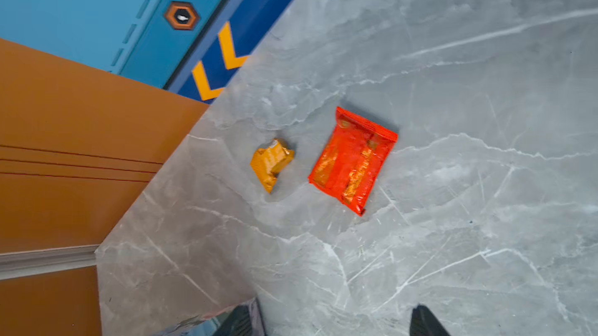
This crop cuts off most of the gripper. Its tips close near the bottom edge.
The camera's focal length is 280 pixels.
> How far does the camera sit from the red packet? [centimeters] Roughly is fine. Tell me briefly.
32 centimeters from the camera.
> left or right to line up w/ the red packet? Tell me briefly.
Easy: right.
